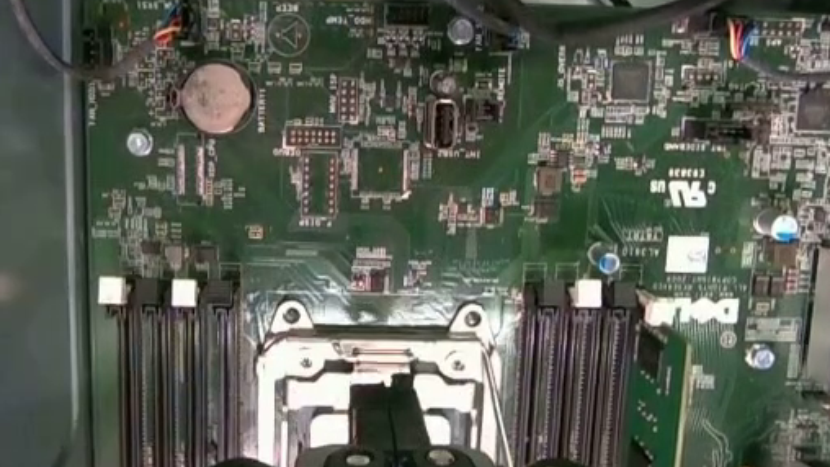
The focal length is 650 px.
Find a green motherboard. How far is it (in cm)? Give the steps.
Pixel: (374, 160)
Edges: (88, 249), (813, 267)
Size in pixels = sqrt((813 - 88)^2 + (267 - 249)^2) = 725 px
True size ≈ 22.6 cm
Distance = focal length * true size / size in pixels = 650 * 22.6 / 725 = 20.3 cm
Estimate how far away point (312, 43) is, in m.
0.192
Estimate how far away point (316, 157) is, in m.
0.195
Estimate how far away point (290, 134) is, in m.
0.194
